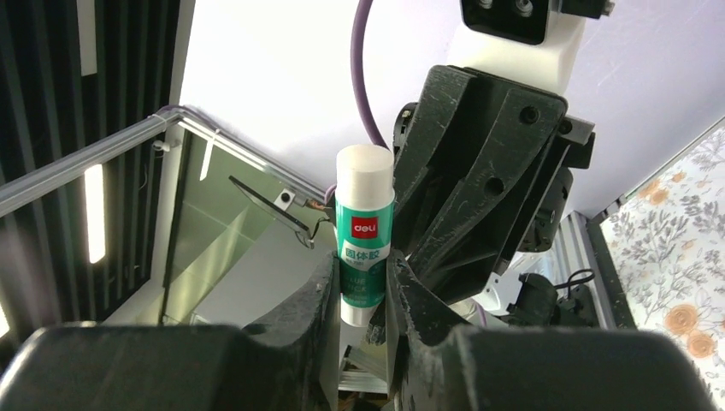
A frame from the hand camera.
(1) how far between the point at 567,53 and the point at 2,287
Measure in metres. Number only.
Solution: 3.3
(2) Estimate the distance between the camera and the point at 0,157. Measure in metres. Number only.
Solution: 1.8
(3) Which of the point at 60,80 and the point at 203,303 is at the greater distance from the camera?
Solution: point at 203,303
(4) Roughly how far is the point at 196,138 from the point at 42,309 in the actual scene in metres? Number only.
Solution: 1.7
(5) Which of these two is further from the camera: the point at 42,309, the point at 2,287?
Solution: point at 42,309
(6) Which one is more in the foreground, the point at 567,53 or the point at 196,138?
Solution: point at 567,53
